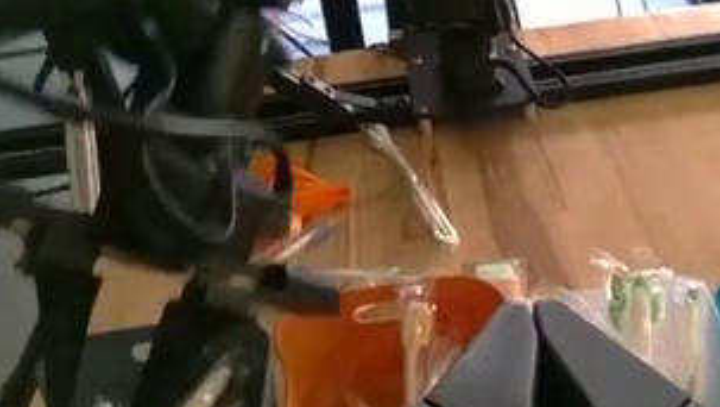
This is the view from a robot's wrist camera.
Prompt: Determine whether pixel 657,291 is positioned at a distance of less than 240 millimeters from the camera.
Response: No.

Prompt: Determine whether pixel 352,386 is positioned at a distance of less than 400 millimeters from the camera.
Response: No.

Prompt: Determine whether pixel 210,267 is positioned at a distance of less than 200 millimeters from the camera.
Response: No.

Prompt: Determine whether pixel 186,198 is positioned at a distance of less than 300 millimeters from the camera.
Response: No.

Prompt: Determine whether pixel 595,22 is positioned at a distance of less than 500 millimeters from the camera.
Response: No.

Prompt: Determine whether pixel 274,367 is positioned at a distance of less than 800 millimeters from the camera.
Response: Yes.

